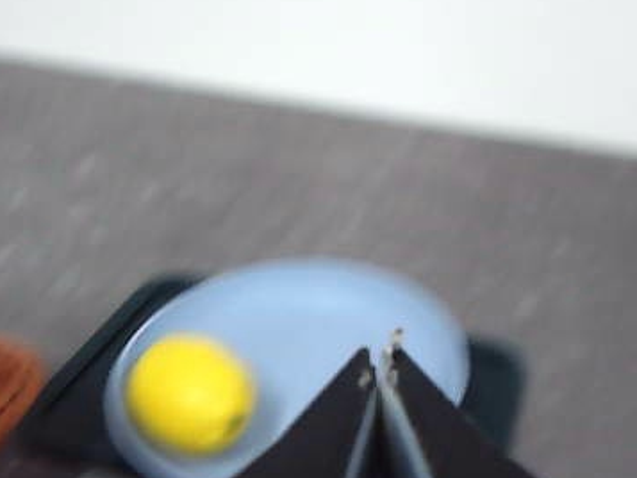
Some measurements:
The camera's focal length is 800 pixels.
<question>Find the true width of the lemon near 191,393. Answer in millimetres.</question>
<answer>68 millimetres</answer>
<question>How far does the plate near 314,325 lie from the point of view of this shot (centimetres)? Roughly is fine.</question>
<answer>52 centimetres</answer>
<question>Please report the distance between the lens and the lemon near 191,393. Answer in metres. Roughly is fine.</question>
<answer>0.41 metres</answer>
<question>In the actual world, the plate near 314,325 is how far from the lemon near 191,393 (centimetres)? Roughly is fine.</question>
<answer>13 centimetres</answer>
